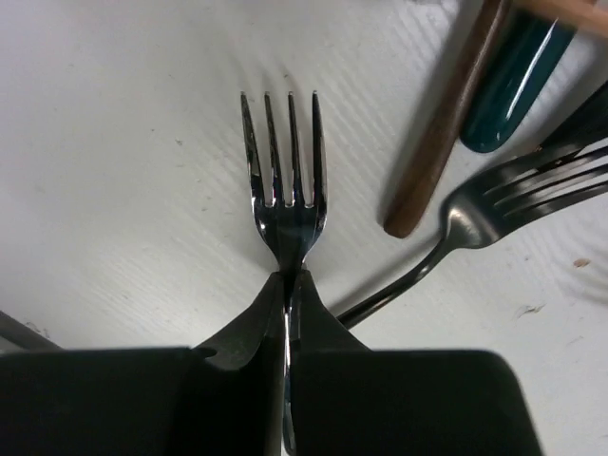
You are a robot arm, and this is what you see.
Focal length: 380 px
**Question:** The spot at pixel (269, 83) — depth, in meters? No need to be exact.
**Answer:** 0.11 m.

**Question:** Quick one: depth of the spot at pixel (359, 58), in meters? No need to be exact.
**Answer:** 0.11 m.

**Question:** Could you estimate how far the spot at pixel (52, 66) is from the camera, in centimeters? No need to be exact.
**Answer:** 11 cm.

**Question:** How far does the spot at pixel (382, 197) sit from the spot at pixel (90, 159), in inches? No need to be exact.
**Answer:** 4 in.

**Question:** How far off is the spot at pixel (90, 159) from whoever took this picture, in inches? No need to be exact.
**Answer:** 5 in.

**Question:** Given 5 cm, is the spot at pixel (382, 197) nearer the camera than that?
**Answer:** No.

